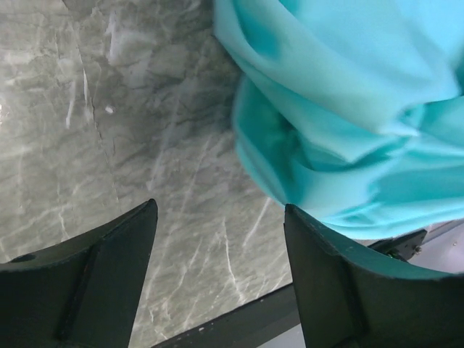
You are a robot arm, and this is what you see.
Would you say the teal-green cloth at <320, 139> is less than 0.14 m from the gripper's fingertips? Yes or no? yes
